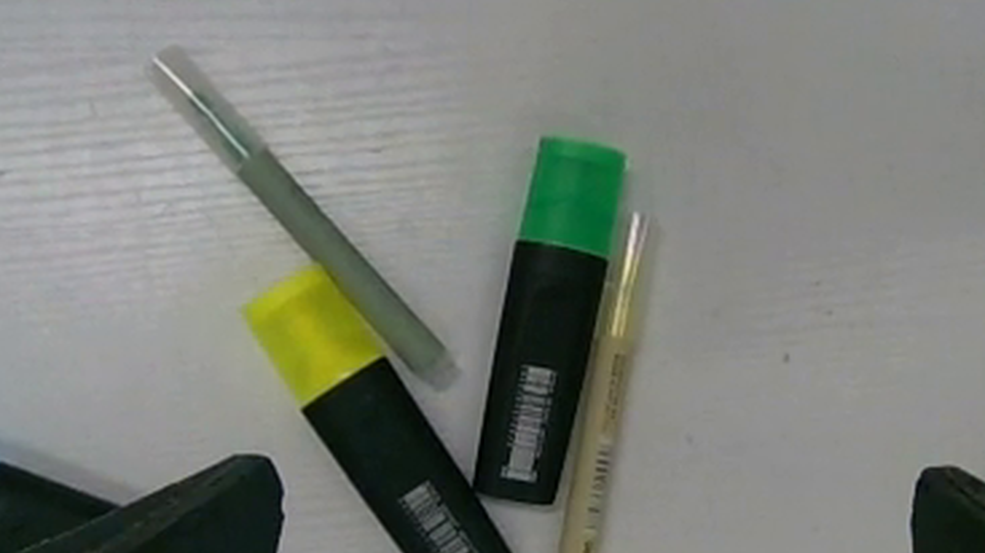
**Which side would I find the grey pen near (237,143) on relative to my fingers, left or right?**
Should be left.

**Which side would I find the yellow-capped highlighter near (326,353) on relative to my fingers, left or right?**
Should be left.

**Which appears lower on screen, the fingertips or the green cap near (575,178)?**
In the image, the fingertips appear lower than the green cap near (575,178).

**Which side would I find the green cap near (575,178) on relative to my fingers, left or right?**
Should be left.

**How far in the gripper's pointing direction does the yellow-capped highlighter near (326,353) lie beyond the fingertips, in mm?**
Roughly 101 millimetres.

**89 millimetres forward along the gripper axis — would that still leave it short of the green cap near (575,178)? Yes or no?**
Yes.

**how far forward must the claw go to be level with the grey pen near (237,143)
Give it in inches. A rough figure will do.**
About 6 inches.

